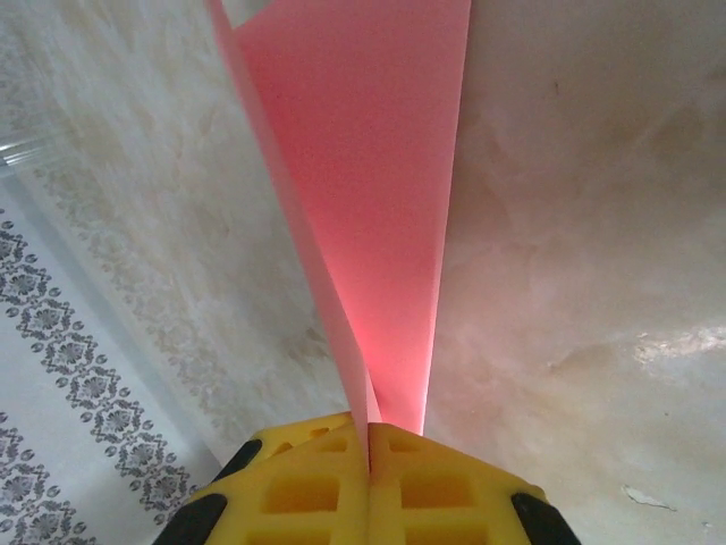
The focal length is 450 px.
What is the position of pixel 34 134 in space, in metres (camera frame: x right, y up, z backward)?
(-0.312, 0.136, -0.419)

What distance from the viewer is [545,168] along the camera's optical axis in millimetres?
98

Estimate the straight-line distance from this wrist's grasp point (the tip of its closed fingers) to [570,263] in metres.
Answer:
0.063

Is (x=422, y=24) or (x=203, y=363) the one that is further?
(x=203, y=363)

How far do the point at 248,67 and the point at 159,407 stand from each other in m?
0.650

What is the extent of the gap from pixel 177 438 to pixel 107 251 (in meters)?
0.340

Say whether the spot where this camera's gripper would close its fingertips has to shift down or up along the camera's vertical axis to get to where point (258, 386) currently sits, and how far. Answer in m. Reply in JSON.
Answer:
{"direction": "down", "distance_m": 0.044}

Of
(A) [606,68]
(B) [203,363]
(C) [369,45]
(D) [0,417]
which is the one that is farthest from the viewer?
(D) [0,417]

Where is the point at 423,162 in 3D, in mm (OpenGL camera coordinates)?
(16, 30, -118)

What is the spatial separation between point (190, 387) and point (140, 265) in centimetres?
18.5

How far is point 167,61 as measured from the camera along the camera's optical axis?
0.186m

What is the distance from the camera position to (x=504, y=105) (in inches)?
3.83

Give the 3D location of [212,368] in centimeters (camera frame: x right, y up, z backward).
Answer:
(-13.3, -8.0, -39.3)

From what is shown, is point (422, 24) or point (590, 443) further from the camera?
point (590, 443)

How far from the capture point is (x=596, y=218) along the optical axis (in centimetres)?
9.6

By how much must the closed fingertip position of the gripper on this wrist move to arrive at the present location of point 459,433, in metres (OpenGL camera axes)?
(0.037, -0.025, -0.080)

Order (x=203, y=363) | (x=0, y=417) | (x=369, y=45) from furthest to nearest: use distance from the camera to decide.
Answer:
(x=0, y=417), (x=203, y=363), (x=369, y=45)

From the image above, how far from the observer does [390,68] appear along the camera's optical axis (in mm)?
109

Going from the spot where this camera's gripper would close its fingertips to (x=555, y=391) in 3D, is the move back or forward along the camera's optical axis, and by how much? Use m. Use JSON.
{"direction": "forward", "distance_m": 0.035}

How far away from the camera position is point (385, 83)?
11.2cm

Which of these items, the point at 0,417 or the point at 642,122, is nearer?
the point at 642,122

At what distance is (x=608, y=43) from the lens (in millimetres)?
79

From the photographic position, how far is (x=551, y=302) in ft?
0.375

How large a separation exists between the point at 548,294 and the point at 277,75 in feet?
0.318

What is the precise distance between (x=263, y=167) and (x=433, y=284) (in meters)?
0.085

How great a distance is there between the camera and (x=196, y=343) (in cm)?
38.7

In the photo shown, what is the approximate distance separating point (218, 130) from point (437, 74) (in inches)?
4.48
